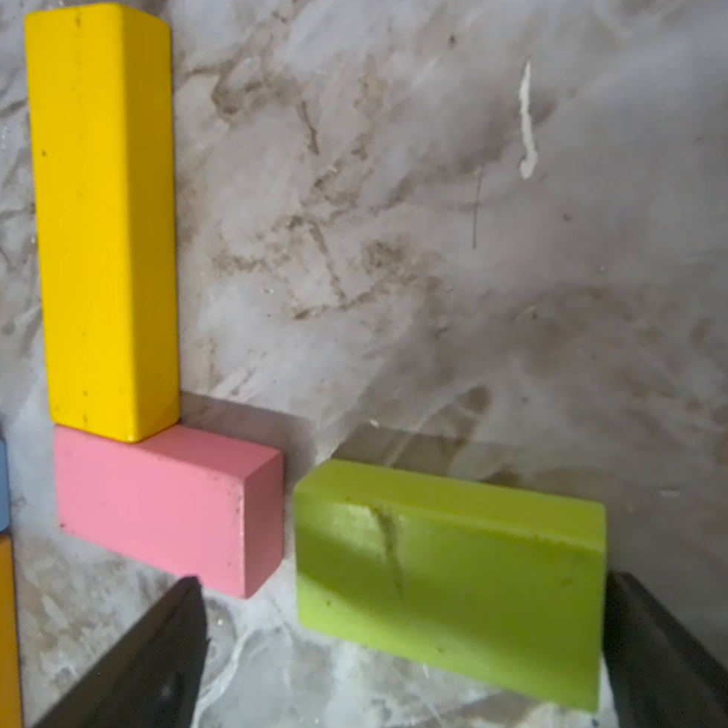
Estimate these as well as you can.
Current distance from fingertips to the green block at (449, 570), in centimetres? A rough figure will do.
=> Looks like 1 centimetre.
